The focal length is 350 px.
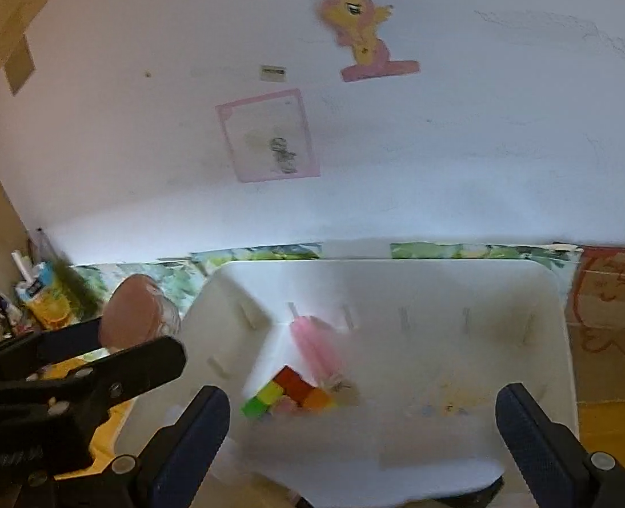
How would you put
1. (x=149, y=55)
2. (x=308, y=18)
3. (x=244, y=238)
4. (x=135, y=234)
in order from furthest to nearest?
(x=135, y=234), (x=244, y=238), (x=149, y=55), (x=308, y=18)

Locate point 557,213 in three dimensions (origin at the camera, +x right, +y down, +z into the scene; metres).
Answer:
(0.176, -0.034, 0.211)

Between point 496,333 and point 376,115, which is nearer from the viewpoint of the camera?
point 376,115

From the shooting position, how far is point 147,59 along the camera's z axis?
0.786 feet

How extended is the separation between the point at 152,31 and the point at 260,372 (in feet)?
1.08

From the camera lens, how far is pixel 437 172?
0.755ft

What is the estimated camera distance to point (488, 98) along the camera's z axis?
0.609 ft

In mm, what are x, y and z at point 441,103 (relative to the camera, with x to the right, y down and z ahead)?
(78, -98, 199)

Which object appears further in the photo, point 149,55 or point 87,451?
point 149,55

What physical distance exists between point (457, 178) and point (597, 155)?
0.10 meters

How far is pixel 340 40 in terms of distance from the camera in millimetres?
194

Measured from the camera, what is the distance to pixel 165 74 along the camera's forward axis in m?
0.24

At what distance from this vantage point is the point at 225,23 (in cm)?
20.6

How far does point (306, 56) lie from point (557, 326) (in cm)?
24.7

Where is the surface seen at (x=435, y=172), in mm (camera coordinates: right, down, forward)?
(84, -58, 231)

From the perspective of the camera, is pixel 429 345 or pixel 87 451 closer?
pixel 87 451

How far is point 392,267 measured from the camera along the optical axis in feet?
0.94

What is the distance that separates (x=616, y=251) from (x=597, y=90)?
0.14 metres

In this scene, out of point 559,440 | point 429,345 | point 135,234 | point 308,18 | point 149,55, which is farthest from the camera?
point 135,234

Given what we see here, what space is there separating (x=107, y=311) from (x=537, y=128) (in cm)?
28.8

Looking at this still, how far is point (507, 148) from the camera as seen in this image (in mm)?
201

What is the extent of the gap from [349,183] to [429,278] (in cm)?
10.1

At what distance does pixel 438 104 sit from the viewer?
0.660 feet
